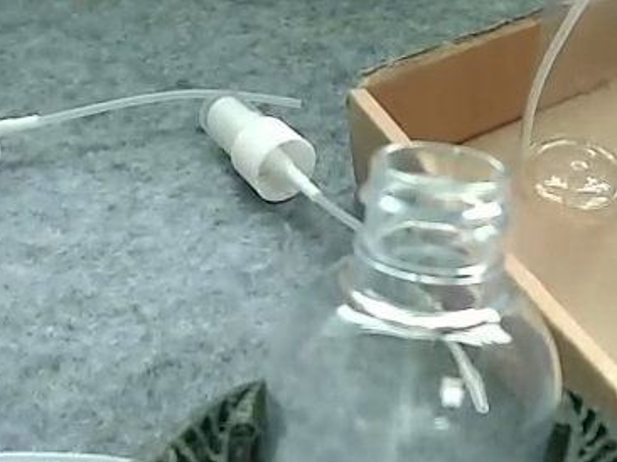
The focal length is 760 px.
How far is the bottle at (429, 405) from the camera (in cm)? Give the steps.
Actual size ≈ 4.3 cm
Edge pixels: (269, 398), (556, 411)
Apparent size = √((556 − 269)² + (411 − 398)²) = 287 px
Depth = focal length × actual size ÷ apparent size = 760 × 4.3 ÷ 287 = 11.4 cm
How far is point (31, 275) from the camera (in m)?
0.231
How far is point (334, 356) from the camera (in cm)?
10.8
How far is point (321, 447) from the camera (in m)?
0.110
